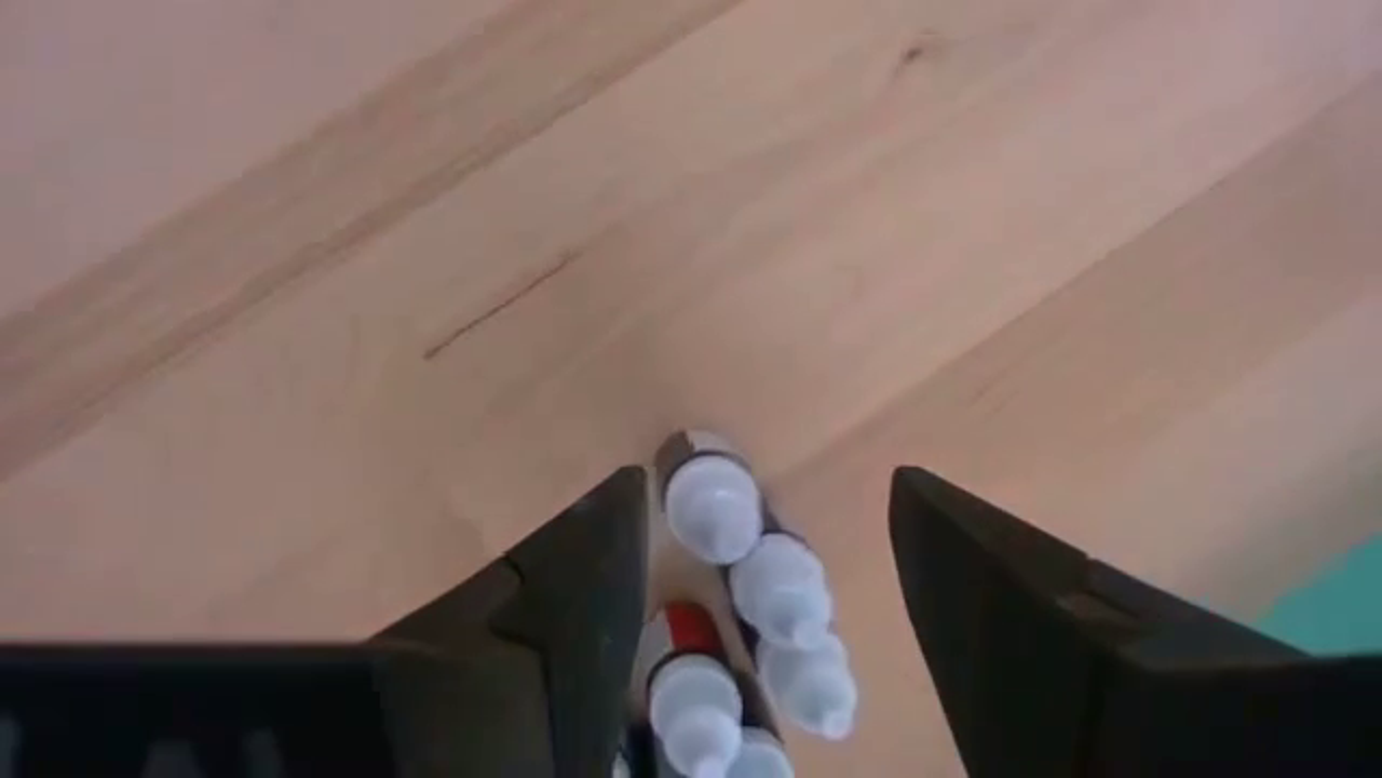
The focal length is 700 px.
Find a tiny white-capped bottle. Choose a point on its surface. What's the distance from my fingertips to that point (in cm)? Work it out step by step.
Where the fingertips would meet: pixel (759, 511), depth ~ 10.9 cm
Tiny white-capped bottle: pixel (707, 487), depth ~ 13.3 cm
Forward = object depth - fingertip depth = 13.3 - 10.9 = 2.4 cm
Right of the fingertips ~ -0.8 cm
Down from the fingertips ~ 0.0 cm
Total distance = sqrt(forward**2 + right**2 + down**2) = sqrt(2.4**2 + (-0.8)**2 + 0.0**2) = 2.5 cm
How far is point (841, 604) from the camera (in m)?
0.170
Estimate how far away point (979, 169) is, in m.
0.159
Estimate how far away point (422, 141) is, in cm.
14.3
